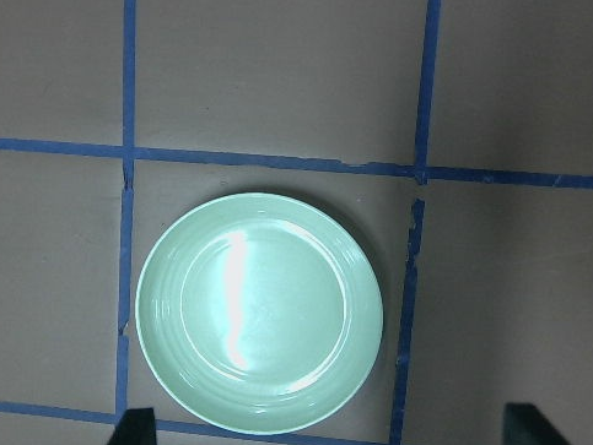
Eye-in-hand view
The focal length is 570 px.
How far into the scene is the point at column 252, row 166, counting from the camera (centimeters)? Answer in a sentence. From where the picture was taken, the point at column 252, row 166 is about 46.8 cm away.
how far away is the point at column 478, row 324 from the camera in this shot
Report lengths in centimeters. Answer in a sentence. The range from the camera to the point at column 478, row 324 is 47.5 cm.
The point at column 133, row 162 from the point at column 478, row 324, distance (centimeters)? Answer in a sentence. In the real scene, the point at column 133, row 162 and the point at column 478, row 324 are separated by 31.8 cm, point to point.
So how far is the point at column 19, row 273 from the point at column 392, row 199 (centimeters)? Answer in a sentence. The distance of the point at column 19, row 273 from the point at column 392, row 199 is about 33.2 cm.
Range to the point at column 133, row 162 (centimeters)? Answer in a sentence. The depth at the point at column 133, row 162 is 47.5 cm.
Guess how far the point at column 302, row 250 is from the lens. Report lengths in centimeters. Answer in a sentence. The point at column 302, row 250 has a depth from the camera of 47.2 cm.
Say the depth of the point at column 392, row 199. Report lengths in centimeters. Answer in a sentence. Along the camera's viewing axis, the point at column 392, row 199 is 46.4 cm out.
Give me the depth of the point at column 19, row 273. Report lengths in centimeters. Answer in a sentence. The point at column 19, row 273 has a depth from the camera of 49.8 cm.
